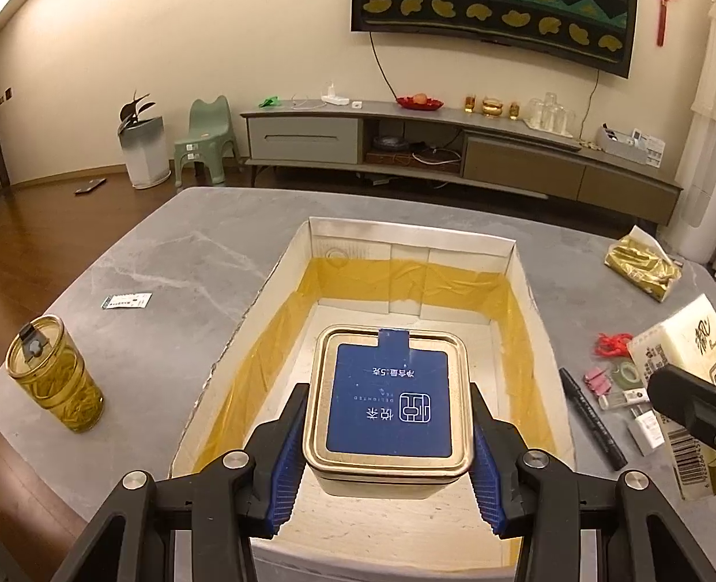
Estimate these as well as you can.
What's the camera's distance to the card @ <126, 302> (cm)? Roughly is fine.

46 cm

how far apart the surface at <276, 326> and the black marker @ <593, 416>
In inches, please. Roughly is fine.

13 in

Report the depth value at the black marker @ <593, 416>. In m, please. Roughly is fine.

0.29 m

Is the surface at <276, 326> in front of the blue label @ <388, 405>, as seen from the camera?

no

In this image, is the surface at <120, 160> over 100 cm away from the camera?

yes

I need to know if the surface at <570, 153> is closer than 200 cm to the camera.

yes

